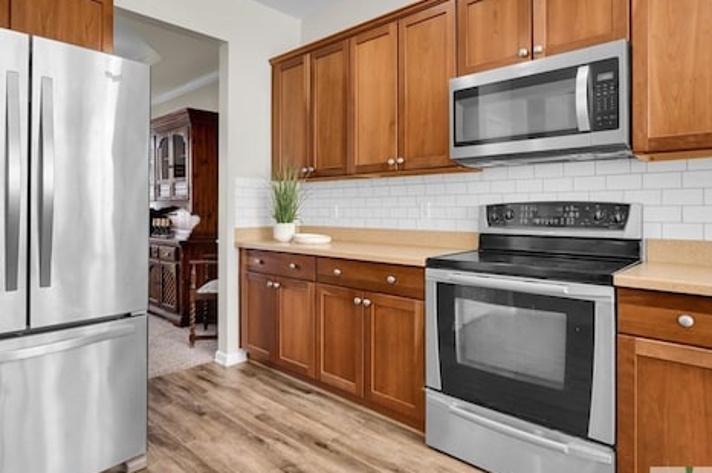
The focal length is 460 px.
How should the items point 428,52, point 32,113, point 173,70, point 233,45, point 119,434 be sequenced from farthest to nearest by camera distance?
point 173,70
point 233,45
point 428,52
point 119,434
point 32,113

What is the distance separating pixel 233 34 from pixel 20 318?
8.38ft

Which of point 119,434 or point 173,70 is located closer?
point 119,434

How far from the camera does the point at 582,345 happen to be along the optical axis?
1891 mm

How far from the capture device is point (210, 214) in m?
5.08

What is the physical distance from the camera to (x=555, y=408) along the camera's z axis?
198 centimetres

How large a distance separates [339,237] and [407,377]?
1.41 m

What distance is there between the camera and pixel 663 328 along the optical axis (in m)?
1.74

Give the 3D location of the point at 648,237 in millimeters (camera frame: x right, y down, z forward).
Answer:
(1354, -4, 2280)

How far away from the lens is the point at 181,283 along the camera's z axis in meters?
4.79

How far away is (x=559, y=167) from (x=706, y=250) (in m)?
0.73

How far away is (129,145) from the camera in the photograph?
1929mm

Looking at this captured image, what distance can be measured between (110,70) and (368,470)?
211cm

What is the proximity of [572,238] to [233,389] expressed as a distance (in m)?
2.22

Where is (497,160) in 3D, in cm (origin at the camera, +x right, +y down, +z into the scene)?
(73, -40, 246)

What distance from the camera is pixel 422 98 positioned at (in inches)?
109

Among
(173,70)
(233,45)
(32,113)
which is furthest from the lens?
(173,70)

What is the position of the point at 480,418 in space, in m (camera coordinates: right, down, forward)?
(0.55, 0.82, 2.19)

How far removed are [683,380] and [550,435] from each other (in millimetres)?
542

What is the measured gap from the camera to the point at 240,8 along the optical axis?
341 cm

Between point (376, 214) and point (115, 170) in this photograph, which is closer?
point (115, 170)

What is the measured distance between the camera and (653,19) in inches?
77.6

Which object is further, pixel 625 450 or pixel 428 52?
pixel 428 52
